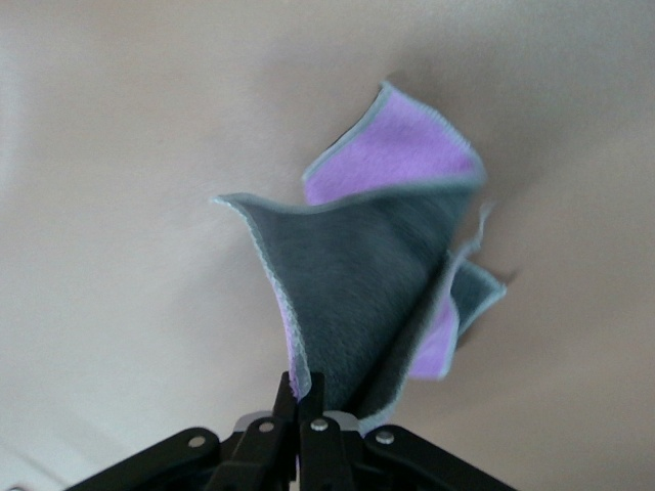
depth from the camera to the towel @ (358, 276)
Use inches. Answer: 7.0
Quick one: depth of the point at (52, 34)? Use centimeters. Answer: 25.2
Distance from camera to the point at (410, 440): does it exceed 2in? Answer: Yep.
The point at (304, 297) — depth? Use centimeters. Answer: 15.8
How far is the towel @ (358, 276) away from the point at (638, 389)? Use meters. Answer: 0.251
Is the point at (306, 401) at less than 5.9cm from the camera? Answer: Nope.
